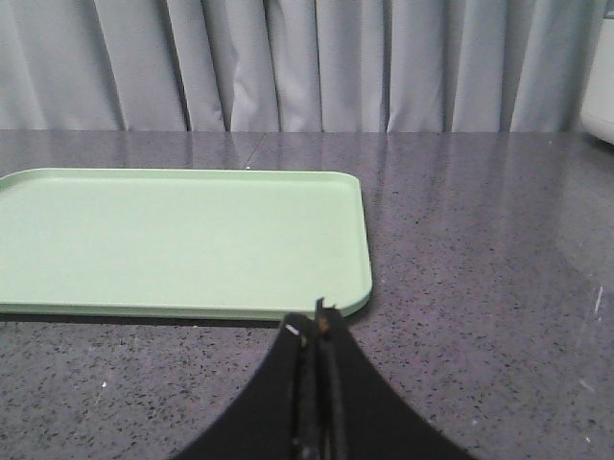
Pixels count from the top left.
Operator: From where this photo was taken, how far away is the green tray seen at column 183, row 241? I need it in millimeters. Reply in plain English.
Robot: The camera is separated from the green tray seen at column 183, row 241 by 384 mm.
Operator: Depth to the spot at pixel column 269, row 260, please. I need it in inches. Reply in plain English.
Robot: The spot at pixel column 269, row 260 lies at roughly 14 in from the camera.
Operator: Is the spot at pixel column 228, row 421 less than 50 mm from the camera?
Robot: nope
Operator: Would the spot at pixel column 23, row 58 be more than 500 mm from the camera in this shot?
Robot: yep
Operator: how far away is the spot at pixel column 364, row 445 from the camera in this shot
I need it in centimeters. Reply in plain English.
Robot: The depth of the spot at pixel column 364, row 445 is 6 cm.
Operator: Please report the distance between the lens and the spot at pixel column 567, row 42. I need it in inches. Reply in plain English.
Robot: The estimated depth of the spot at pixel column 567, row 42 from the camera is 27 in.
